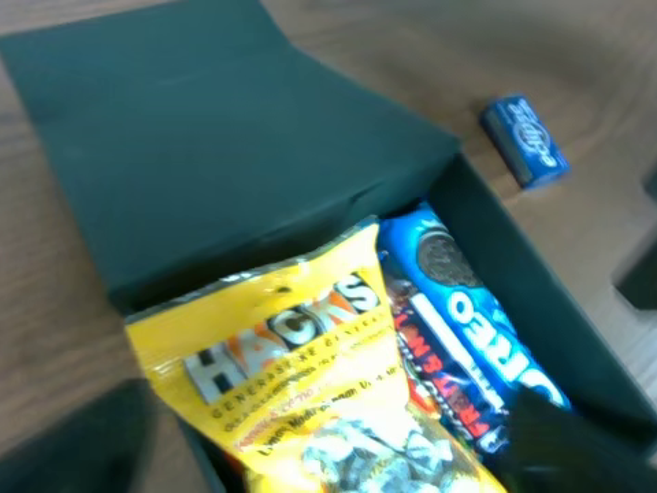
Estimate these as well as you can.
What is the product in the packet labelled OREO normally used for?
Eating

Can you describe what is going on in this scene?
An open dark box sits on a brown wood-look surface with several packaged snacks inside it, including a yellow bag and a blue packet. One more small blue item lies on the surface outside the box. Blurry dark shapes, probably parts of the gripper, show near the edges of the view.

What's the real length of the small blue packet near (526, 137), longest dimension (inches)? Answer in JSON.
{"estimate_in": 3.1}

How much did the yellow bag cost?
The photo doesn't show a price for the yellow bag, so I can't tell.

